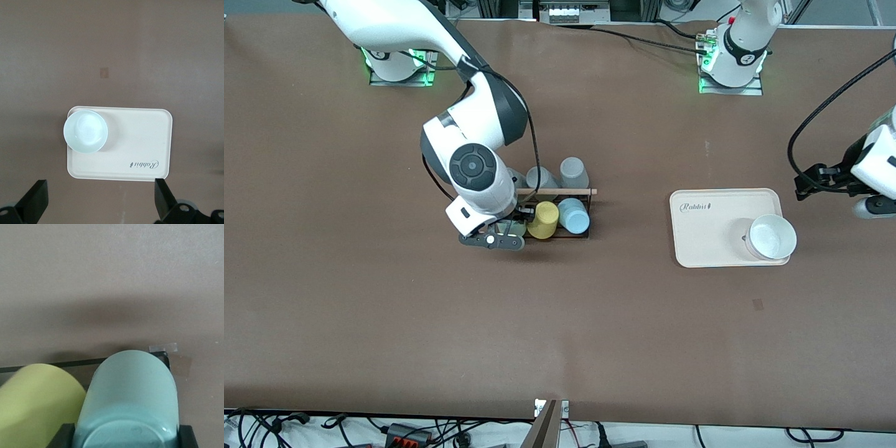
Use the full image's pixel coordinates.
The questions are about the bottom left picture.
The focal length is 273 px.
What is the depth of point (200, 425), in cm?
31.8
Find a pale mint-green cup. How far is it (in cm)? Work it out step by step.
Location: (130, 423)
Edge pixels: (76, 426), (178, 428)
Apparent size = √((178 − 76)² + (428 − 426)²) = 102 px
Actual size ≈ 5.4 cm
Distance from the camera = focal length × actual size / apparent size = 273 × 5.4 / 102 = 14.5 cm
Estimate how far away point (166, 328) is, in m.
0.289
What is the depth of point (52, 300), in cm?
28.0
